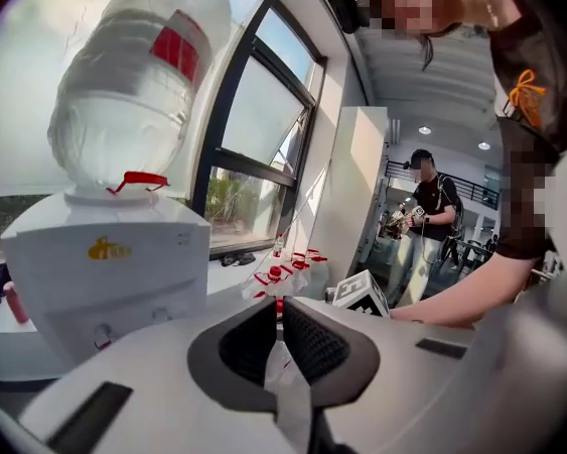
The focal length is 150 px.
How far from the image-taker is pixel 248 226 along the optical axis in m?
1.332

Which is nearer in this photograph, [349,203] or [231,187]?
[231,187]

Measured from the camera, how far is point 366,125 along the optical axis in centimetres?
105.5

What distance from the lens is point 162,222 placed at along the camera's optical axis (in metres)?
0.170

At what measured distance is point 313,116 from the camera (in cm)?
130.2

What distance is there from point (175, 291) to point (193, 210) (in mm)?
624

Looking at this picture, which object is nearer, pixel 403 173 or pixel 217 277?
pixel 217 277

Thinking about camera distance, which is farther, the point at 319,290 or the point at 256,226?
the point at 256,226

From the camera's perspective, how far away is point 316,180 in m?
1.343

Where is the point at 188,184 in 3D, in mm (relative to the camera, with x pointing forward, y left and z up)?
(735, 520, 234)

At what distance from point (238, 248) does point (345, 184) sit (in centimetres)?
102.7

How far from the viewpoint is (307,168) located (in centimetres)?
139.9

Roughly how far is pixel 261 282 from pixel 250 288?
91 mm

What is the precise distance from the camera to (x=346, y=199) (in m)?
1.210

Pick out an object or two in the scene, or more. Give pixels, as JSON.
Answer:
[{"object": "person", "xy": [428, 212]}]

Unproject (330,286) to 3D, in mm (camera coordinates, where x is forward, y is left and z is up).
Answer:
(1306, -428, -535)

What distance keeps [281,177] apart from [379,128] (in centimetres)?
92.7

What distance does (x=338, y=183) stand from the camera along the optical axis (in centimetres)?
124.2
